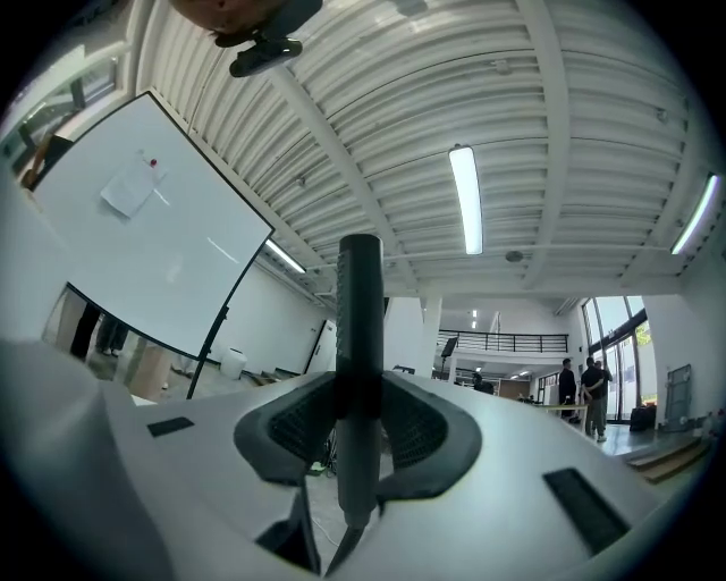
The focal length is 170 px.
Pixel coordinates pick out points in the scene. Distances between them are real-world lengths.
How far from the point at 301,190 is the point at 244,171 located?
3.264 feet

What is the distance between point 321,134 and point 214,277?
59.23 inches

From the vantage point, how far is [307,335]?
508.9 cm

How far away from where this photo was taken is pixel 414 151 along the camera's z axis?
4.431 ft

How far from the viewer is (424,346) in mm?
2577

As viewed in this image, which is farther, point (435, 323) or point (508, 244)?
point (435, 323)

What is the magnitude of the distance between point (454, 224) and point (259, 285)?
439.0 centimetres

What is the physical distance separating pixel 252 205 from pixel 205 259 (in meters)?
0.44

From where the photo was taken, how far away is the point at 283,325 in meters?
4.51

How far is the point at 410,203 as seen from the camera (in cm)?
189.7

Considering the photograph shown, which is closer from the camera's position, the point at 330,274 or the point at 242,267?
the point at 242,267

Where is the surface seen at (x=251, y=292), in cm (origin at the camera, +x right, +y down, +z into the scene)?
(-274.2, 13.8, 388.4)

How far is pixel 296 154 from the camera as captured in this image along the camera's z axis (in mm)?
1680

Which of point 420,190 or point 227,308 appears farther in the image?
point 420,190

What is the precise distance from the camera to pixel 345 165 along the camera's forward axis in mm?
1537

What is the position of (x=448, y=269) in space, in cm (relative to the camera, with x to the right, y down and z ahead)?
(148.0, -29.1, 270.7)

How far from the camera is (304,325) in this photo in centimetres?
501.5
